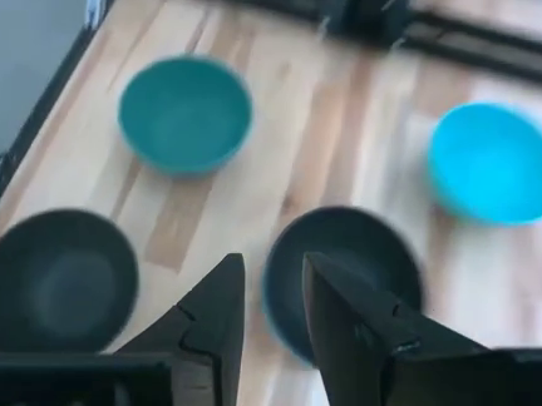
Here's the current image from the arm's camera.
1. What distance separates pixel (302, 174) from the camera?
0.51 m
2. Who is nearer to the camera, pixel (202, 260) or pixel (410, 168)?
pixel (202, 260)
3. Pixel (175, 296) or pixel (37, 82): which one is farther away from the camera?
pixel (37, 82)
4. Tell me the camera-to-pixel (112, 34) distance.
0.55 m
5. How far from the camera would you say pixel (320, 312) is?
0.09 m
